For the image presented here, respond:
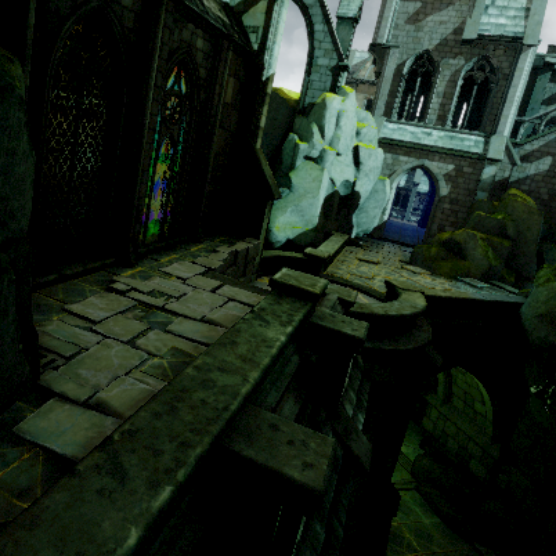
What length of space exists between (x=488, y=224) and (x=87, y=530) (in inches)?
1005

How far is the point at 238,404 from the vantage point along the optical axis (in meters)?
4.44

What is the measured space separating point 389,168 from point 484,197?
5.59m

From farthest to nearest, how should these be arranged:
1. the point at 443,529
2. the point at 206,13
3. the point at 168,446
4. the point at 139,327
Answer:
the point at 443,529 → the point at 206,13 → the point at 139,327 → the point at 168,446

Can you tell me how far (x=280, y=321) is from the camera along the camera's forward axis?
21.8ft

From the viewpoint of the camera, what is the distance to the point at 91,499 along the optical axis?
9.67 ft

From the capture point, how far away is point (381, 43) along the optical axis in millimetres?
27361

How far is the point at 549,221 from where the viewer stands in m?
28.0

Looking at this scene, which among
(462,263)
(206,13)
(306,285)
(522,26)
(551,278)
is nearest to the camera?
(306,285)

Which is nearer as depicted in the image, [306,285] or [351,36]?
[306,285]

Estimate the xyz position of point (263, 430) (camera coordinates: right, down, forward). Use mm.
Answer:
(-183, 1602, 4905)

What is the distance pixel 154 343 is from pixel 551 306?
13830 millimetres

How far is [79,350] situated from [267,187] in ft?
30.7

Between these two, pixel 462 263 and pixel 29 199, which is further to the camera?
pixel 462 263

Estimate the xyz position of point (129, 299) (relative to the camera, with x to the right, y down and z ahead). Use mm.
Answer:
(-2686, 385, 7753)

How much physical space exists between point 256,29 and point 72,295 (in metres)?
10.3

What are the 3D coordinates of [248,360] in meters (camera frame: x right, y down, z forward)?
(-0.37, 0.95, 5.29)

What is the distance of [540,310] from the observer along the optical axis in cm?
1589

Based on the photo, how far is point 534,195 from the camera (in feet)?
92.8

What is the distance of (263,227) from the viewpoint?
1476 cm

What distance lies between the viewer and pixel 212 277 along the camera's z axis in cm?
1015

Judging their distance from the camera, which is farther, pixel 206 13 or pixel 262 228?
pixel 262 228

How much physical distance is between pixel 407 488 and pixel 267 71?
17.1m
